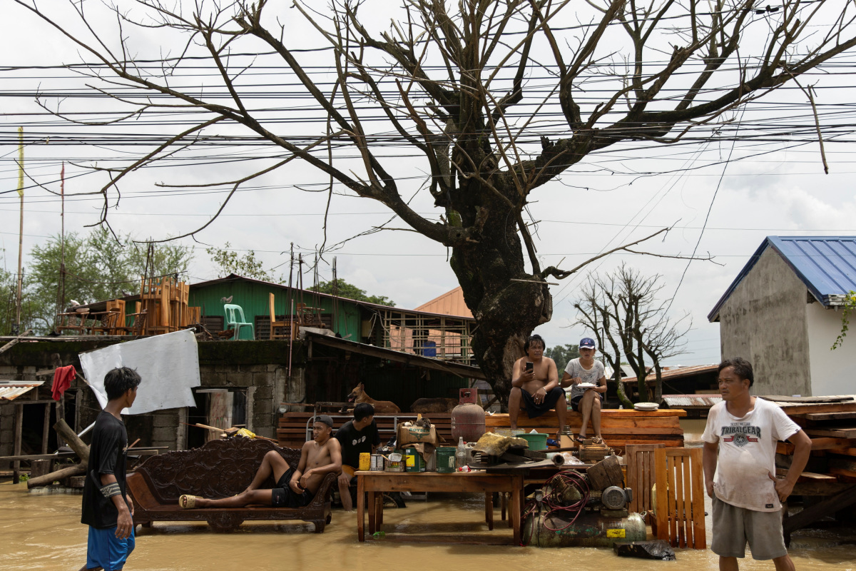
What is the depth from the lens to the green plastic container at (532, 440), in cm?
755.1
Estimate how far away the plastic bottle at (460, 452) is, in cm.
741.4
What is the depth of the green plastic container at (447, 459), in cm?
715.6
